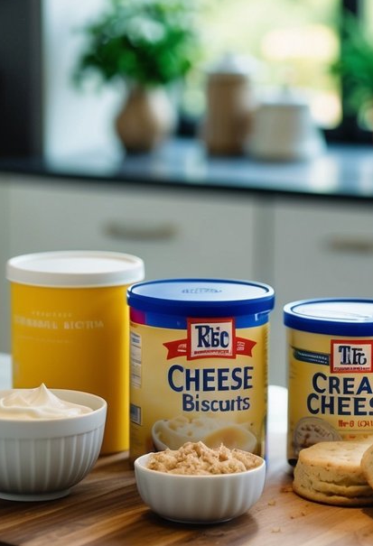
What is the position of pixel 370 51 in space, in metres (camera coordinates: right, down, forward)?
(0.44, -0.53, 3.19)

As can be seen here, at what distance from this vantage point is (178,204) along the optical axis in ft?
9.90

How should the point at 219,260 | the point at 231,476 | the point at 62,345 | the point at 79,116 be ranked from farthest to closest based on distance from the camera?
the point at 79,116
the point at 219,260
the point at 62,345
the point at 231,476

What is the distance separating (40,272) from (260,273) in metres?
1.86

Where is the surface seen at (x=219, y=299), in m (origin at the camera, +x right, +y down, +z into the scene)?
(0.02, 0.02, 1.01)

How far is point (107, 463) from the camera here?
42.8 inches

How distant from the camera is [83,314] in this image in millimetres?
1093

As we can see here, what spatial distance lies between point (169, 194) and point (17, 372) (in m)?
1.92

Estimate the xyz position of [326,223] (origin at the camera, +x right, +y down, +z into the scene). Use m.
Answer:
(0.30, -0.11, 2.83)

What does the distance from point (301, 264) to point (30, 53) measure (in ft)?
3.23

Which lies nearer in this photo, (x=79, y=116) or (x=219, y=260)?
(x=219, y=260)

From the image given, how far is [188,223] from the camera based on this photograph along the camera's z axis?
3.01 metres

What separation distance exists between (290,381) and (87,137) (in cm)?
263

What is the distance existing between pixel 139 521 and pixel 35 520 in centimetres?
7

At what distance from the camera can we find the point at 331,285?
2.83 m

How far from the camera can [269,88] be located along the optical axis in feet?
12.2

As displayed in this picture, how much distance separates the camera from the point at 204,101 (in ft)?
11.6

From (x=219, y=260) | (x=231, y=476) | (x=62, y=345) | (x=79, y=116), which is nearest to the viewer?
(x=231, y=476)

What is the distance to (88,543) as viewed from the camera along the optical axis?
0.90m

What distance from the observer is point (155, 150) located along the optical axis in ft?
11.5

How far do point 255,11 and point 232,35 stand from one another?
0.10 metres

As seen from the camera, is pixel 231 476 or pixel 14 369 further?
pixel 14 369

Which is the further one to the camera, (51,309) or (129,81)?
(129,81)
